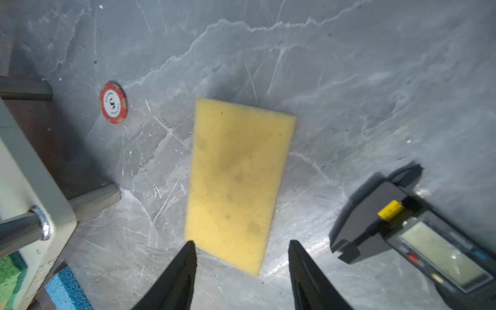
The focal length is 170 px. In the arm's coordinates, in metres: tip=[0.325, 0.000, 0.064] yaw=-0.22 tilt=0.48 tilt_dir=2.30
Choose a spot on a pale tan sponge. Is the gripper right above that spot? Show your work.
Pale tan sponge: at (235, 182)
Going straight down, the gripper lands at: (258, 215)
Error right in the picture ≈ -0.019 m
Error up in the picture ≈ 0.020 m
Picture right, in the arm's axes = (cos(yaw), sin(yaw)) = (cos(-0.22), sin(-0.22)) = (0.976, -0.218)
Picture up, in the arm's axes = (-sin(yaw), cos(yaw)) = (0.218, 0.976)
Move = error right * picture right + error up * picture up = -0.019 * (0.976, -0.218) + 0.020 * (0.218, 0.976) = (-0.014, 0.024) m
Target = tip + move = (0.325, 0.000) + (-0.014, 0.024) = (0.311, 0.024) m
Length of the move = sqrt((-0.014)^2 + 0.024^2) = 0.028 m
Lined up (within 0.02 m)? 0.028 >= 0.02, so no
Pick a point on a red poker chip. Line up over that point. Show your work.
Red poker chip: at (113, 103)
Going straight down, the gripper lands at: (258, 215)
Error right in the picture ≈ -0.164 m
Error up in the picture ≈ 0.077 m
Picture right, in the arm's axes = (cos(yaw), sin(yaw)) = (cos(-0.22), sin(-0.22)) = (0.976, -0.218)
Picture up, in the arm's axes = (-sin(yaw), cos(yaw)) = (0.218, 0.976)
Move = error right * picture right + error up * picture up = -0.164 * (0.976, -0.218) + 0.077 * (0.218, 0.976) = (-0.143, 0.111) m
Target = tip + move = (0.325, 0.000) + (-0.143, 0.111) = (0.182, 0.111) m
Length of the move = sqrt((-0.143)^2 + 0.111^2) = 0.181 m
Lined up before the move (within 0.02 m)? 0.181 >= 0.02, so no
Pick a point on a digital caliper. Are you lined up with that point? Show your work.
Digital caliper: at (418, 235)
Going straight down, the gripper lands at: (258, 215)
Error right in the picture ≈ 0.090 m
Error up in the picture ≈ 0.005 m (as if seen from straight overhead; perspective puts the point's pixel below the landing spot)
Picture right, in the arm's axes = (cos(yaw), sin(yaw)) = (cos(-0.22), sin(-0.22)) = (0.976, -0.218)
Picture up, in the arm's axes = (-sin(yaw), cos(yaw)) = (0.218, 0.976)
Move = error right * picture right + error up * picture up = 0.090 * (0.976, -0.218) + 0.005 * (0.218, 0.976) = (0.089, -0.015) m
Target = tip + move = (0.325, 0.000) + (0.089, -0.015) = (0.414, -0.015) m
Length of the move = sqrt(0.089^2 + (-0.015)^2) = 0.090 m
Lined up (within 0.02 m)? 0.090 >= 0.02, so no
